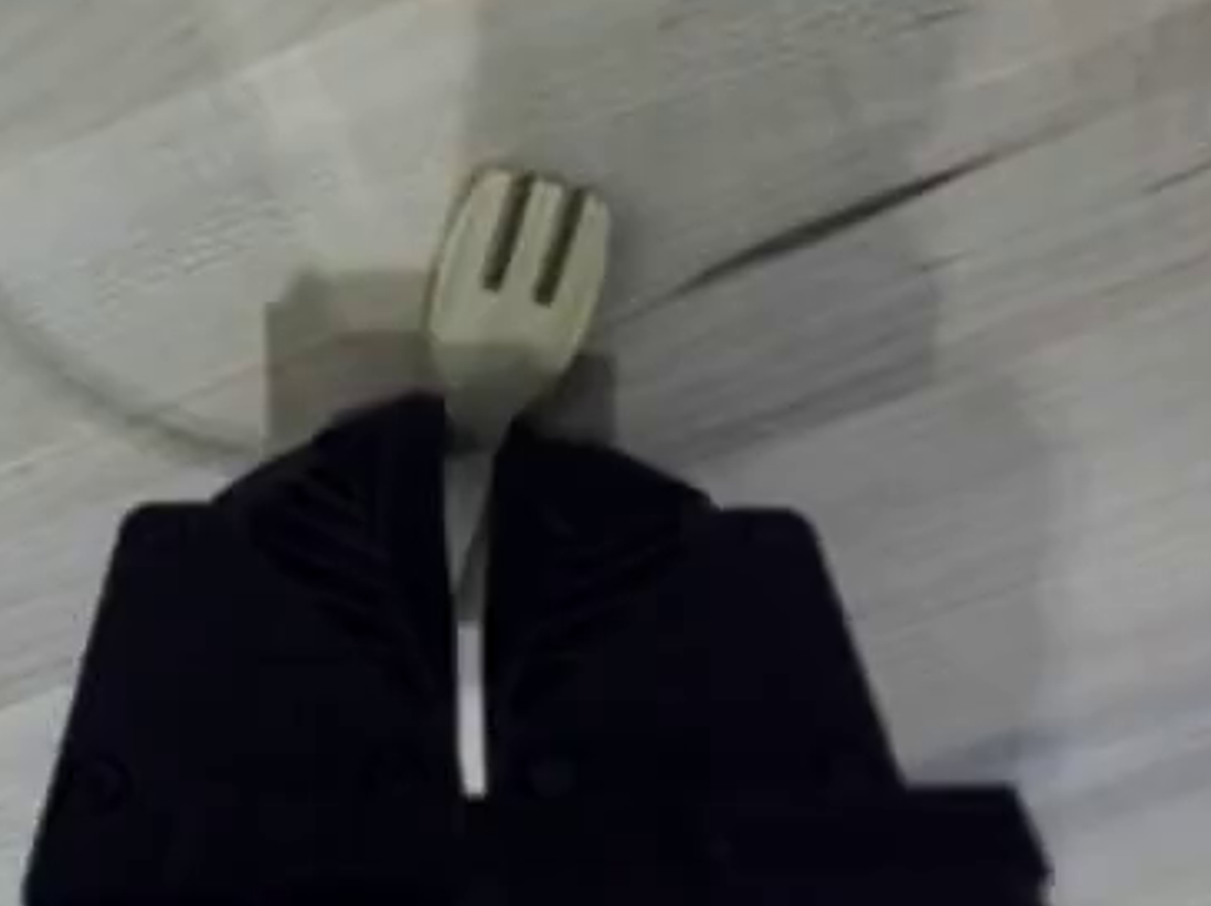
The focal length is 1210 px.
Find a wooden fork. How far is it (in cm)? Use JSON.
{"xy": [502, 293], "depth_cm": 19.3}
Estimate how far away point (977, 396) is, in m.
0.204
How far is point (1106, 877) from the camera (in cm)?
24.4
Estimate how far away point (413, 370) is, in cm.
20.4
